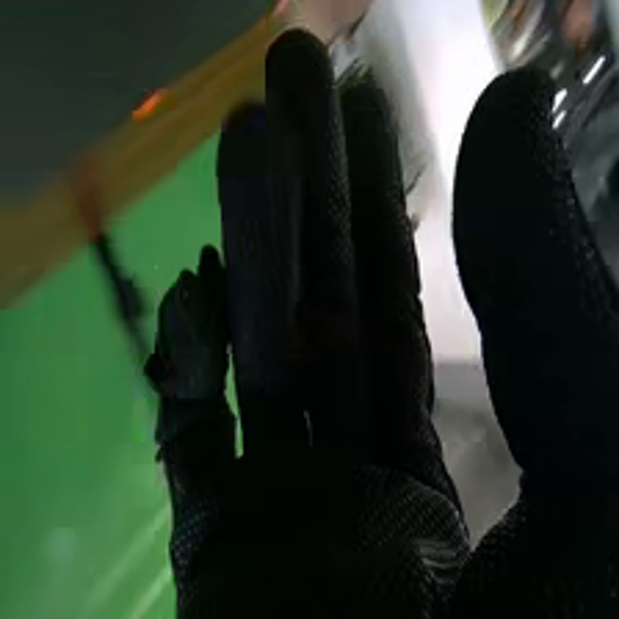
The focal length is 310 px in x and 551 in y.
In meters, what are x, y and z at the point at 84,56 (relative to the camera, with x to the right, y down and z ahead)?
(-0.154, -0.095, 0.208)

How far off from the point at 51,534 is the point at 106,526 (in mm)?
153

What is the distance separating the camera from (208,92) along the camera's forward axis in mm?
344

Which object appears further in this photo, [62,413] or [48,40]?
[62,413]

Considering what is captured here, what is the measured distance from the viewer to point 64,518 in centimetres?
103.3

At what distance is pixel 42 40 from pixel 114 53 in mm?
46

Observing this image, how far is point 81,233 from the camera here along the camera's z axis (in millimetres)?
355

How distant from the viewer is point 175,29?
248 millimetres

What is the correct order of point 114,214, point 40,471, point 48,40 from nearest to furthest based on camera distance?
point 48,40 < point 114,214 < point 40,471

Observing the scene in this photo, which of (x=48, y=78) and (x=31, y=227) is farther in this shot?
(x=31, y=227)

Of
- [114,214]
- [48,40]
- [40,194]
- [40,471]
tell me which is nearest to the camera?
[48,40]

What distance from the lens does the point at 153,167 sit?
0.373m

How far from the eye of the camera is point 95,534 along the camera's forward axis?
3.510 ft

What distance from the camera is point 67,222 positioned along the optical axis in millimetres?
320

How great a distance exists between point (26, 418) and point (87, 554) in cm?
31.8

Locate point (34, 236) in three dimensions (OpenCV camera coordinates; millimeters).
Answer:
(-265, -38, 295)

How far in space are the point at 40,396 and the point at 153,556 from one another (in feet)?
1.591

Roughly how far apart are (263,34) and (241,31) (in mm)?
37

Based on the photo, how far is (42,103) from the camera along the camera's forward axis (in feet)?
0.683

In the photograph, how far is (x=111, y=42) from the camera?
0.216 meters

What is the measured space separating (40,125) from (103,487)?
1103mm

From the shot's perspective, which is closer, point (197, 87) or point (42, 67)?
point (42, 67)

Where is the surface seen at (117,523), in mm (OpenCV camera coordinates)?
(-693, 433, 1100)
